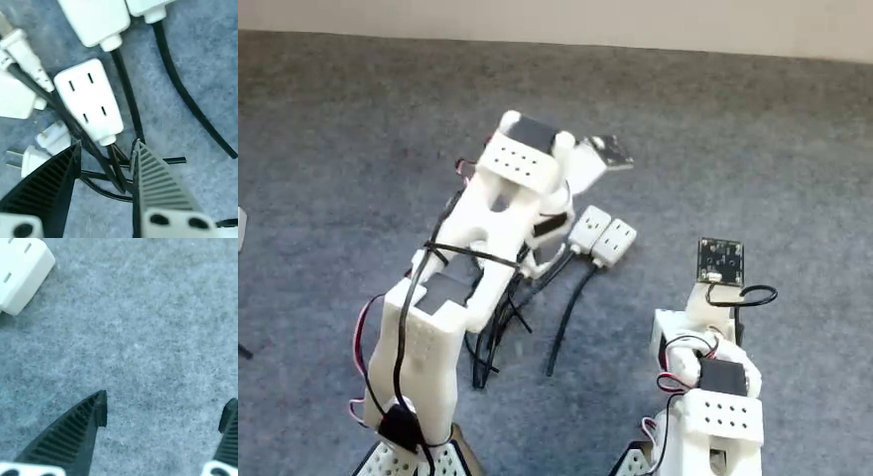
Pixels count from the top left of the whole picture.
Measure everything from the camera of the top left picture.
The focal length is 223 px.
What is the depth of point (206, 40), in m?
0.133
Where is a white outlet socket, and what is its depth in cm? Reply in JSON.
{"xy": [87, 101], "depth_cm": 13.2}
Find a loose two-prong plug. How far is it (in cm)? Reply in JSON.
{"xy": [31, 159], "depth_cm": 16.9}
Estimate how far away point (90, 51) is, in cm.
13.4
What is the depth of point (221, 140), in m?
0.169
